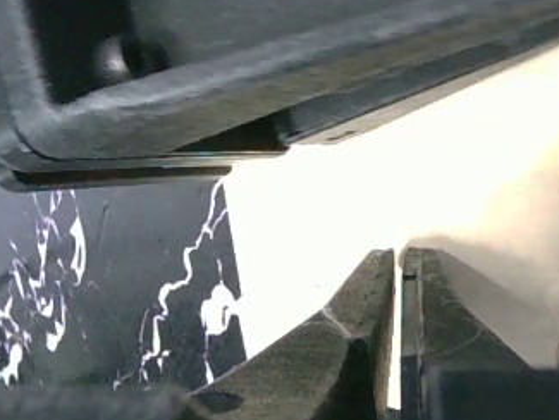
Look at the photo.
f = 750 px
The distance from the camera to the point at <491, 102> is 13.2 centimetres.
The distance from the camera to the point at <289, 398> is 7.7 centimetres.
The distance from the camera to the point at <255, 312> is 20.9 centimetres.
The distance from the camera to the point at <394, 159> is 15.5 centimetres.
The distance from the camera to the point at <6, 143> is 8.8 centimetres.
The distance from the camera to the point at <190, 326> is 23.9 centimetres.
